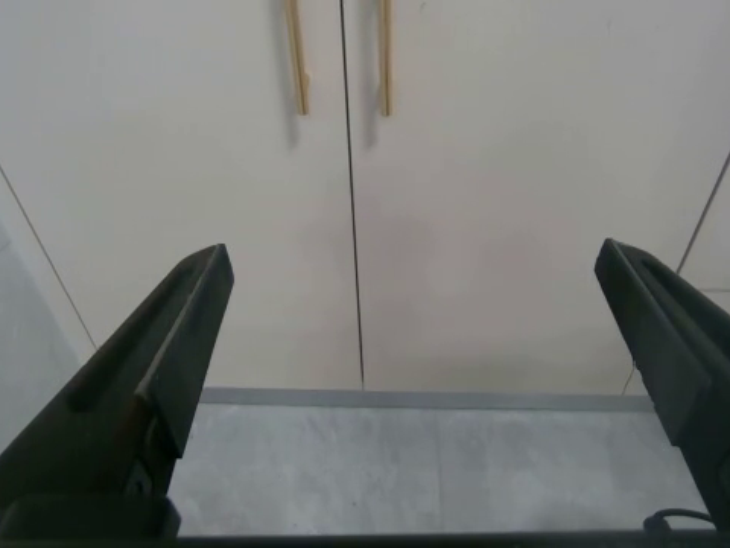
the floor at pixel [426, 472] z-depth: 78.1 cm.
the double cabinet doors at pixel [350, 181] z-depth: 55.7 cm.
pixel [720, 111] z-depth: 48.4 cm.
pixel [189, 500] z-depth: 75.9 cm.
pixel [426, 69] z-depth: 47.8 cm.
